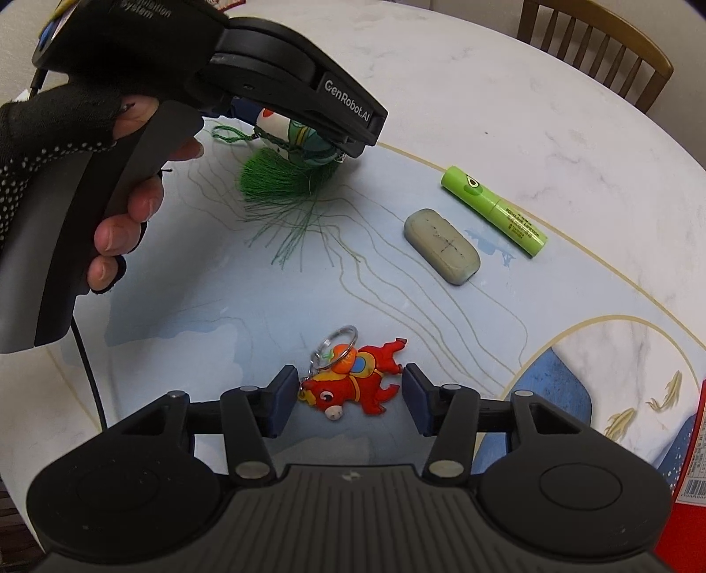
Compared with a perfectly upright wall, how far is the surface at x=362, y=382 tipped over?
84°

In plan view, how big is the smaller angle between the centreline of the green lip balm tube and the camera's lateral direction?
44°

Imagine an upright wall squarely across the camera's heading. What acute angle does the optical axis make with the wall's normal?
68°

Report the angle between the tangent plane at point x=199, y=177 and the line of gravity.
90°

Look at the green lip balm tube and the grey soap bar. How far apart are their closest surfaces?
0.026 m

